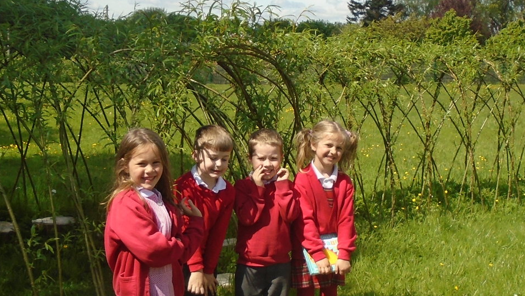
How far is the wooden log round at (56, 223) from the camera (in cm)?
645.3
